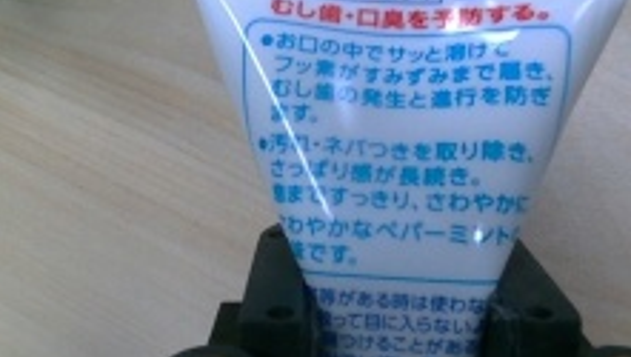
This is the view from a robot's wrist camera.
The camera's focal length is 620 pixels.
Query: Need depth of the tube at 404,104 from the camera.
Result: approx. 7.3 centimeters
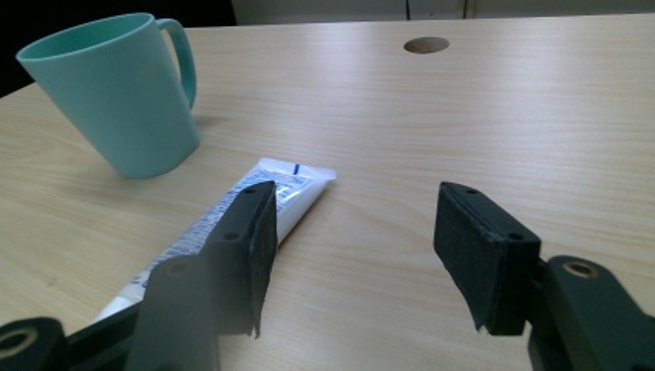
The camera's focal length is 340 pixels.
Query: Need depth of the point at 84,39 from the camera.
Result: approx. 25.3 centimeters
